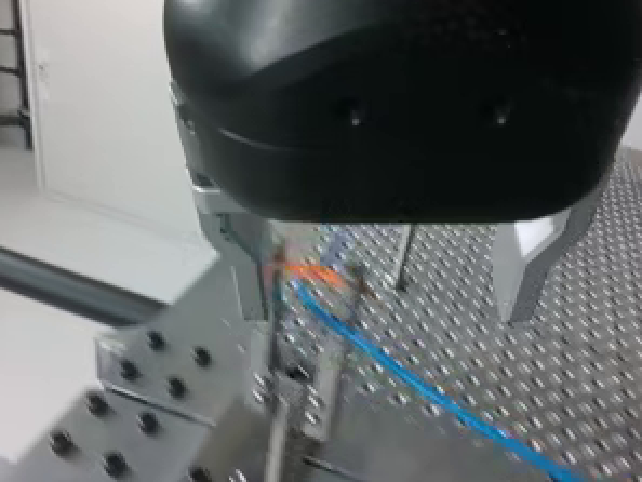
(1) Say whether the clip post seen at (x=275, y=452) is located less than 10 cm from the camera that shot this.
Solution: no
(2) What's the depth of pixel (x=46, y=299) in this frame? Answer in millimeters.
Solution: about 493 mm
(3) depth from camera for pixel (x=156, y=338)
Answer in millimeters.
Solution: about 404 mm
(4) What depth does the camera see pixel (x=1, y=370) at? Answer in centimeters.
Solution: about 136.0 cm
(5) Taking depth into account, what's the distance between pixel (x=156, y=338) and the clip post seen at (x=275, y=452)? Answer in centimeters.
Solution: about 19.9 cm
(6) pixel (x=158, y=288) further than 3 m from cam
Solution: no
